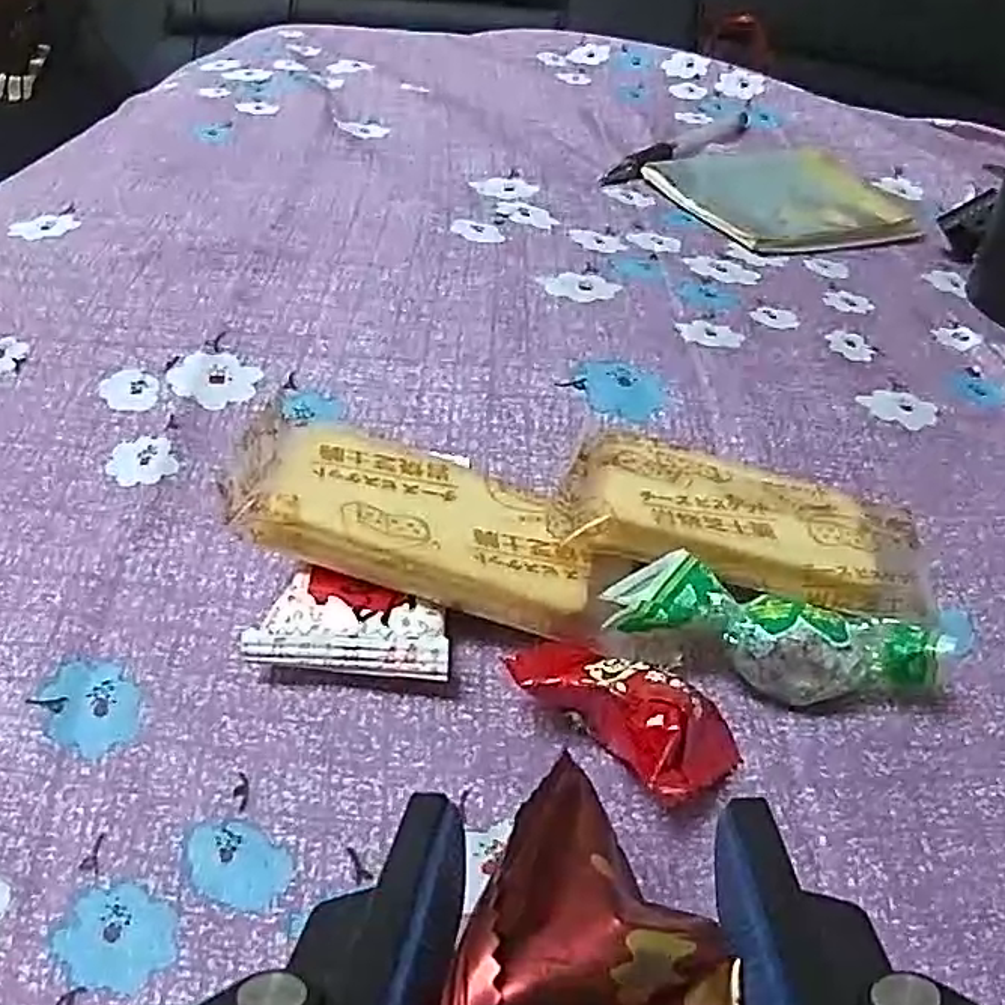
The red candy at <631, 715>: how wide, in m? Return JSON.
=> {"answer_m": 0.017}
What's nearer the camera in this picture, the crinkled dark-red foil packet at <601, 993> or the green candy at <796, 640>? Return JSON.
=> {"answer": "crinkled dark-red foil packet"}
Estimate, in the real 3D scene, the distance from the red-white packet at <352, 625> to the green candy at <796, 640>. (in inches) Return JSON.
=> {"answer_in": 3.3}
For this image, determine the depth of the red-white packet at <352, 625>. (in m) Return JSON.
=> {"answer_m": 0.170}
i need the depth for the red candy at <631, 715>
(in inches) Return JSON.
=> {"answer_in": 6.2}
